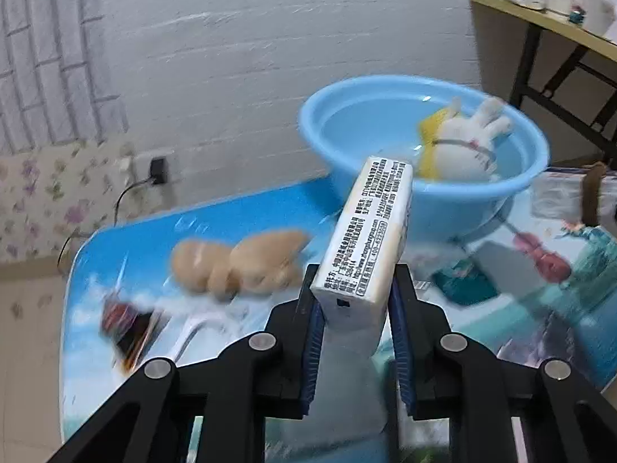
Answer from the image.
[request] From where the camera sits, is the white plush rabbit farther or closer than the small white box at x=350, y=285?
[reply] farther
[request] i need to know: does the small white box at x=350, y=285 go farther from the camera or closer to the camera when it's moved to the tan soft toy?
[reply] farther
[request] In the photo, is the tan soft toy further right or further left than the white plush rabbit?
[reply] left
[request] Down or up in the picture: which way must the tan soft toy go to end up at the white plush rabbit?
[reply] up
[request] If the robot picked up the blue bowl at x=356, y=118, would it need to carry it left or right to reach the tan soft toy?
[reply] left
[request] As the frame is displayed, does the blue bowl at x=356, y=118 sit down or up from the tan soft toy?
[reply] up
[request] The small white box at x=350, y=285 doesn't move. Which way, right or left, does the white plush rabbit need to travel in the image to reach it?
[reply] left
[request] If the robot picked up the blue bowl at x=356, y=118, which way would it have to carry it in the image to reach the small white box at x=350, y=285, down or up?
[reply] down
